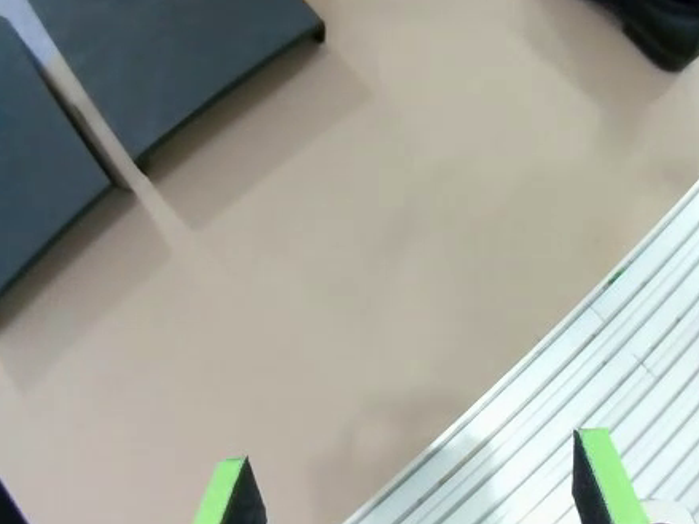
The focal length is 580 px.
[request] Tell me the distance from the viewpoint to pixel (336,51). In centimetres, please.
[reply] 56.2 cm
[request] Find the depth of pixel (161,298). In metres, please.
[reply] 0.518 m
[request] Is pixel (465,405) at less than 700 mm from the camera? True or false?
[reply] true
